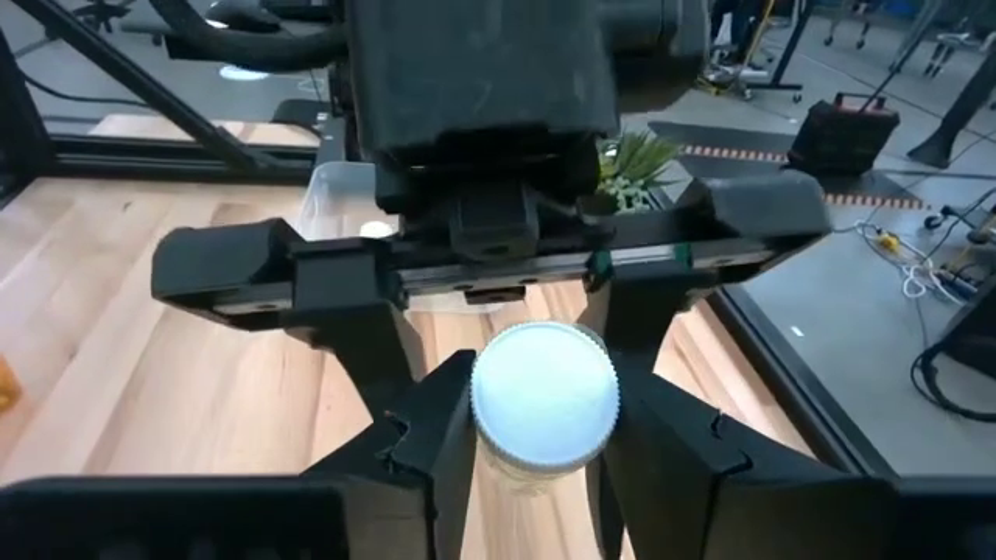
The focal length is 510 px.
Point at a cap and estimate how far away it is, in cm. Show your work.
Pixel: (543, 394)
Endpoints: (545, 322), (545, 470)
Size in the image = 470 - 322 = 148 px
Actual size ≈ 2.8 cm
Depth = focal length * actual size / size in the image = 510 * 2.8 / 148 = 9.6 cm
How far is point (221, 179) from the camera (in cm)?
60.4
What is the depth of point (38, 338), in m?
0.40
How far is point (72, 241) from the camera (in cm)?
48.9
